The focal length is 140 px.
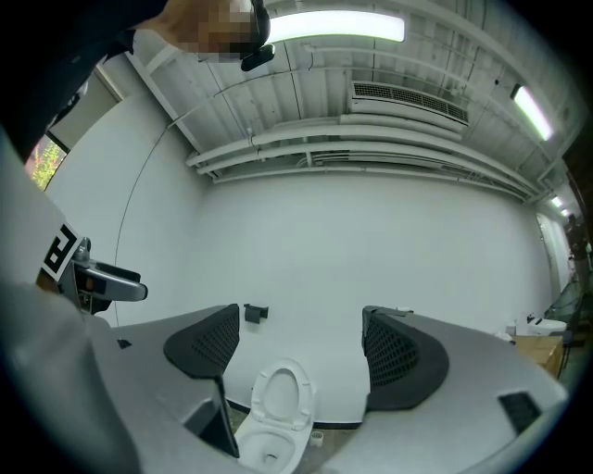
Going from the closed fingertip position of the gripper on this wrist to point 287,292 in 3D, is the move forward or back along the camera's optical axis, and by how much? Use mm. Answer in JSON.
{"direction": "forward", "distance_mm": 980}

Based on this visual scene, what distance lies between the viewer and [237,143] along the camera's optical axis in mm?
1182

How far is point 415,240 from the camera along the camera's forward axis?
1.057 meters

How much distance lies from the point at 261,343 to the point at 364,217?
4.654 ft

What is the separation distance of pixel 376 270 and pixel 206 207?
6.902 ft

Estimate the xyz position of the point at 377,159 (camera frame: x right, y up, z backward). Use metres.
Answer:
(0.904, 0.915, -1.345)

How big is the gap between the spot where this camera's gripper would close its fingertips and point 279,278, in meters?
1.082

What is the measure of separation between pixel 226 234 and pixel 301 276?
3.061 feet

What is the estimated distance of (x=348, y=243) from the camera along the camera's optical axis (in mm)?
1159

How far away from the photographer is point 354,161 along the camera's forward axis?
1459 millimetres

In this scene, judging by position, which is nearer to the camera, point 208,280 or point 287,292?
point 287,292

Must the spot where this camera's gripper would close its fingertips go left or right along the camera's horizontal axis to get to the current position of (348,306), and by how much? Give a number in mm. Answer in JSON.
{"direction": "right", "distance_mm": 388}

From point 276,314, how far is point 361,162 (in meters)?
1.816

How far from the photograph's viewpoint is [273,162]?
177.2cm

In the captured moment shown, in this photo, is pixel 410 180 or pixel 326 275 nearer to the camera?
pixel 326 275

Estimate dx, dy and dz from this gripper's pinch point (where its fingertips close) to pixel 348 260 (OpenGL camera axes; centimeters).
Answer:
(42.0, -12.2, -99.7)

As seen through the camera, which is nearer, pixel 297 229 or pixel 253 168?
pixel 297 229

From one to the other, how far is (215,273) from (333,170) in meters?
1.715

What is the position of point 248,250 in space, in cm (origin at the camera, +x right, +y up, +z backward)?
(-48.0, -10.7, -129.4)

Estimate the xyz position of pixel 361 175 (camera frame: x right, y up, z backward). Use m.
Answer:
(0.722, 0.733, -1.433)

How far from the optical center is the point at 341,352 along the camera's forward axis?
0.839m

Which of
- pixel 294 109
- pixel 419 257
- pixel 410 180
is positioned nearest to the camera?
pixel 419 257

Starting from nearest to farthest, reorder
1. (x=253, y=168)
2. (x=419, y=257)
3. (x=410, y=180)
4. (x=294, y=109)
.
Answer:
(x=419, y=257)
(x=294, y=109)
(x=410, y=180)
(x=253, y=168)

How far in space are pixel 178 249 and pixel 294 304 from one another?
58.23 inches

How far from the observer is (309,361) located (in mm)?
846

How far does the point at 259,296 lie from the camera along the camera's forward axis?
1.104m

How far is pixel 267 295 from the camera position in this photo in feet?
3.606
